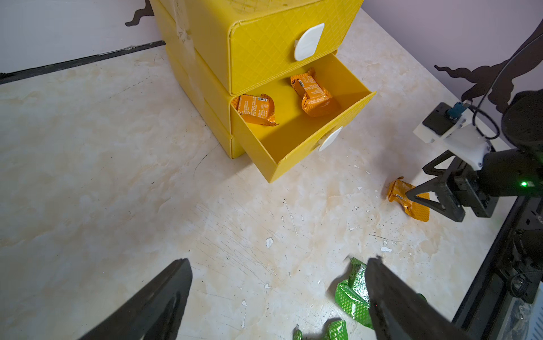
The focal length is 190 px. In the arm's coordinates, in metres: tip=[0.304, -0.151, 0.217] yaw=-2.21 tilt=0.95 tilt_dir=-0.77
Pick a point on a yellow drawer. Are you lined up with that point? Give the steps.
Yellow drawer: at (230, 145)
Going straight down, the gripper lands at: (249, 268)
Error right in the picture: about -0.039 m
Error up in the picture: about 0.155 m
Picture right, in the arm's axes = (cos(yaw), sin(yaw)) = (cos(-2.21), sin(-2.21)) = (-0.597, -0.803)
Picture up, in the arm's axes = (-sin(yaw), cos(yaw)) = (0.803, -0.597)
Move = error right * picture right + error up * picture up = -0.039 * (-0.597, -0.803) + 0.155 * (0.803, -0.597) = (0.148, -0.061) m
Goal = tip + move = (0.304, -0.151) + (0.148, -0.061) = (0.452, -0.212) m
Distance to move = sqrt(0.148^2 + (-0.061)^2) = 0.160 m
Lined up (within 0.02 m)? 0.160 >= 0.02, so no
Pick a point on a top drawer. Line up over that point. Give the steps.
Top drawer: at (244, 34)
Going straight down, the gripper lands at: (249, 268)
Error right in the picture: about -0.026 m
Error up in the picture: about 0.155 m
Picture right, in the arm's axes = (cos(yaw), sin(yaw)) = (cos(-2.21), sin(-2.21)) = (-0.597, -0.803)
Picture up, in the arm's axes = (-sin(yaw), cos(yaw)) = (0.803, -0.597)
Move = error right * picture right + error up * picture up = -0.026 * (-0.597, -0.803) + 0.155 * (0.803, -0.597) = (0.140, -0.072) m
Goal = tip + move = (0.304, -0.151) + (0.140, -0.072) = (0.444, -0.223) m
Distance to move = sqrt(0.140^2 + (-0.072)^2) = 0.157 m
Lined up before moving (within 0.02 m)? 0.157 >= 0.02, so no
